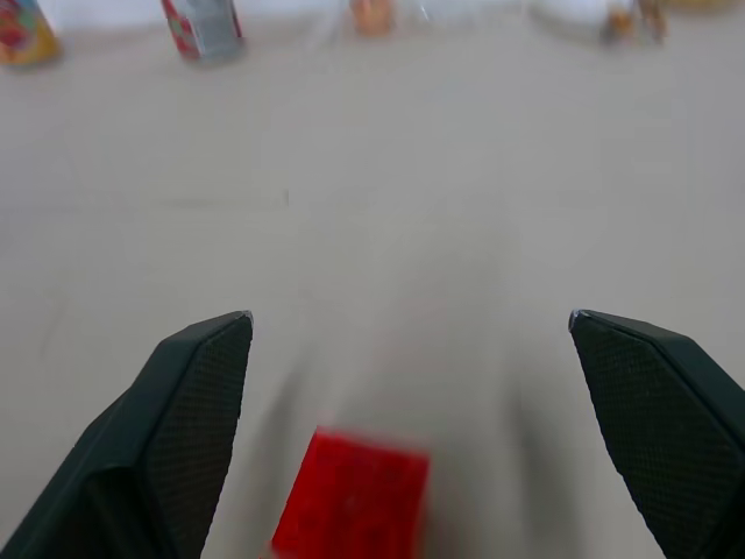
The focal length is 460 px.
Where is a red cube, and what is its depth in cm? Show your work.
Pixel: (355, 503)
Edges: (291, 493), (423, 509)
Size in the image = √((423 - 291)² + (509 - 493)²) = 133 px
True size ≈ 3.1 cm
Distance = focal length × true size / size in the image = 460 × 3.1 / 133 = 10.7 cm
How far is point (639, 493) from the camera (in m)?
0.076
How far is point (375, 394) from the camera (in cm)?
15.4
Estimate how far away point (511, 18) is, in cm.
41.5
